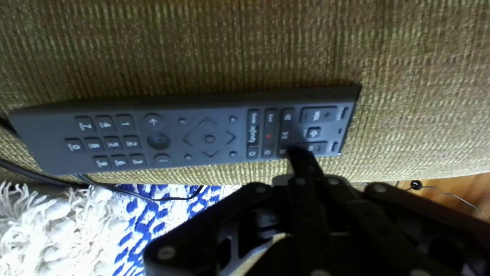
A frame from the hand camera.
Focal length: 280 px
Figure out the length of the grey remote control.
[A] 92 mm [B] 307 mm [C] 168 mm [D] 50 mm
[C]

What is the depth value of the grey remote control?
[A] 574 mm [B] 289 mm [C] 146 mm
[C]

